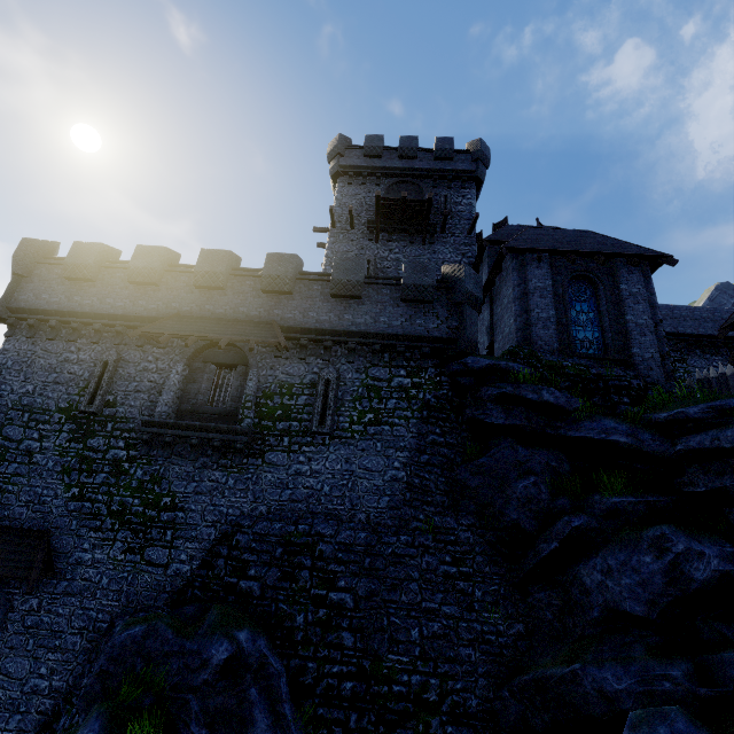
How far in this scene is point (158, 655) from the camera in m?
9.43

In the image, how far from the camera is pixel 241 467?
13570 mm

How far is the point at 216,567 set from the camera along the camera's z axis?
12.2m

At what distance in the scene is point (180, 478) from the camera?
13.5 m

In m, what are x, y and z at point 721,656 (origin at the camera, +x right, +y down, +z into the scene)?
(7.59, 6.19, 7.84)

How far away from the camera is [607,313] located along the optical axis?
1530 cm

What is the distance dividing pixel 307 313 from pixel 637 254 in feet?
46.9

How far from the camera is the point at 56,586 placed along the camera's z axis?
484 inches

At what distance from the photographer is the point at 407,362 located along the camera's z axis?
587 inches

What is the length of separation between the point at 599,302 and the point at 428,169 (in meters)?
16.0

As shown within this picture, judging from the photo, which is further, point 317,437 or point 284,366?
point 284,366

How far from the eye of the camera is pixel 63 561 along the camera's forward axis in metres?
12.6

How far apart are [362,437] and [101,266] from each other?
14.2 metres

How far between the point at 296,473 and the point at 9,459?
11.0 meters

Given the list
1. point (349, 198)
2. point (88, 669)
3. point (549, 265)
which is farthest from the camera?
point (349, 198)

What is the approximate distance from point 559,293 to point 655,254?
4.54 metres

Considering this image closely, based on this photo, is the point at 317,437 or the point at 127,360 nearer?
the point at 317,437

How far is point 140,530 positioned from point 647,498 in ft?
52.7

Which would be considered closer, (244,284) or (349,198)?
(244,284)

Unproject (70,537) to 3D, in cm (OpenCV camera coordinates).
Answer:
(-1039, 597, 1287)

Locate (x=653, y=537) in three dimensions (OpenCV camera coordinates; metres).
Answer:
(6.93, 4.12, 8.88)

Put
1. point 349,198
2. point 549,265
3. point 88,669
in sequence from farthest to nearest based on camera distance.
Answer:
point 349,198 → point 549,265 → point 88,669

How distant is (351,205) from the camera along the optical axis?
23.2 m
